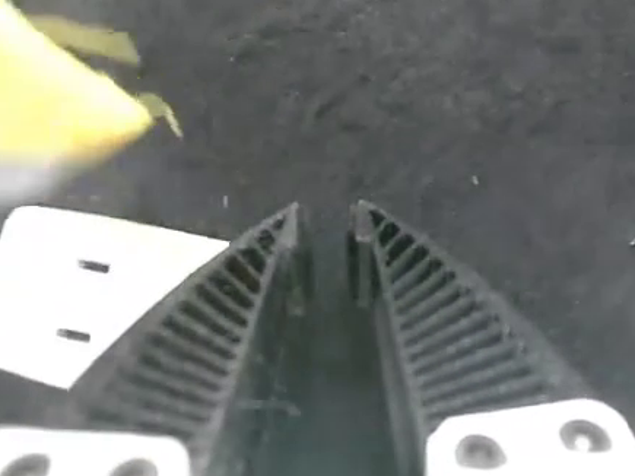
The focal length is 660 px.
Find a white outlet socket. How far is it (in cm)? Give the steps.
Pixel: (66, 297)
Opposite edges: (37, 381), (72, 212)
Size in pixels = sqrt((72 - 37)**2 + (381 - 212)**2) = 173 px
Physical size ~ 3.3 cm
Distance from the camera = focal length * physical size / size in pixels = 660 * 3.3 / 173 = 12.6 cm
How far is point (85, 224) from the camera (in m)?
0.135
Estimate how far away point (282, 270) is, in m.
0.114
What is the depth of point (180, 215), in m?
0.140
